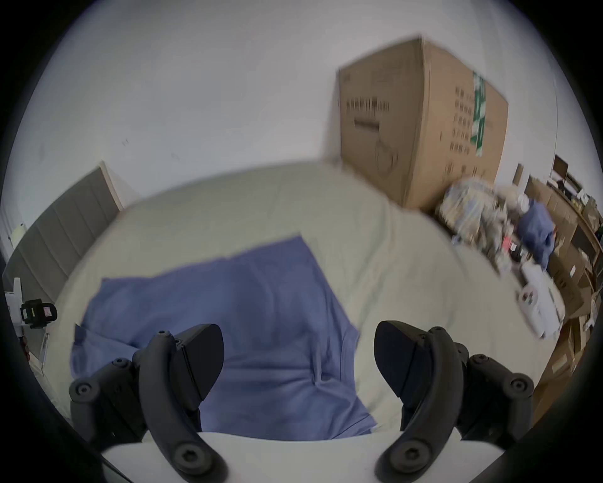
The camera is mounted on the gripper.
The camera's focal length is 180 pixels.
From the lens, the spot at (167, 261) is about 14.5 inches away.
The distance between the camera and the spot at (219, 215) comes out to 20.1 inches.
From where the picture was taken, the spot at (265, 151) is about 33.8 inches away.
